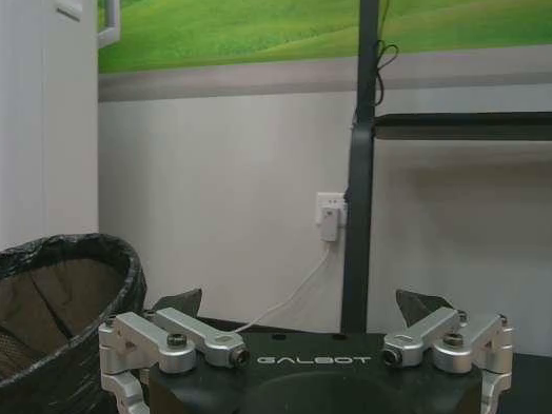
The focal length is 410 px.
Is it point column 16, row 222 or point column 501, row 63 that's closer to the camera?
=> Point column 16, row 222.
From the viewpoint of this shot, is point column 470, row 251 under 200 centimetres away? Answer yes or no.
=> Yes.
I'd like to know the distance between point column 16, row 222 and point column 501, row 63.
=> Approximately 107.0 centimetres.
Measure the straight-line distance from point column 537, row 77 to point column 270, row 242.
=> Approximately 74.4 centimetres.
Checking: how far is point column 270, row 242 from my camera right now?
=> Approximately 112.0 centimetres.
